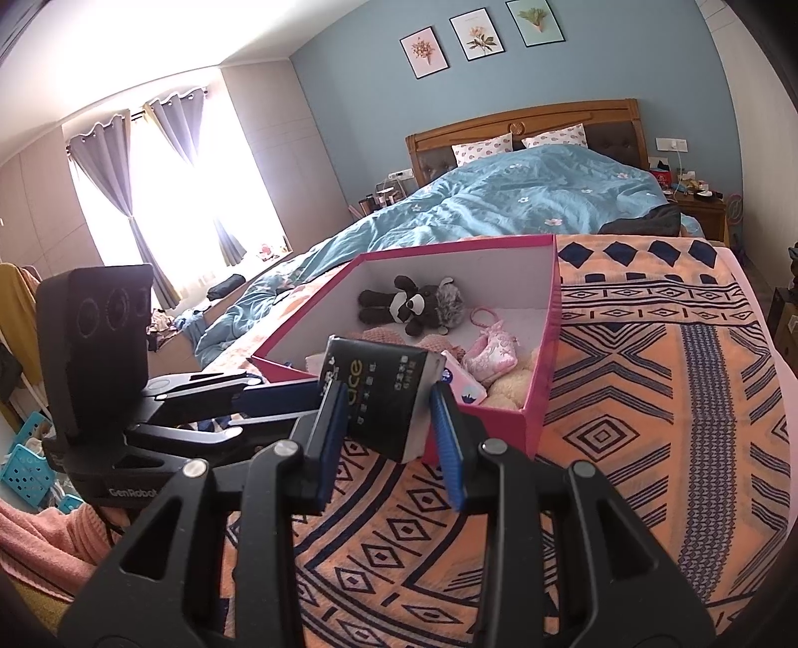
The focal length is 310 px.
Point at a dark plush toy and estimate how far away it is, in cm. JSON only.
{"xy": [428, 307], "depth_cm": 38.9}
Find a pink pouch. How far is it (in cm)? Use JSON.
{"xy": [492, 356], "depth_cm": 26.8}
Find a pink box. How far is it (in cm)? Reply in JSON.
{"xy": [511, 275], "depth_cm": 35.7}
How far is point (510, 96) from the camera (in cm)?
158.9
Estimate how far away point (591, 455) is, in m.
0.191
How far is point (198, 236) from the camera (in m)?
2.180
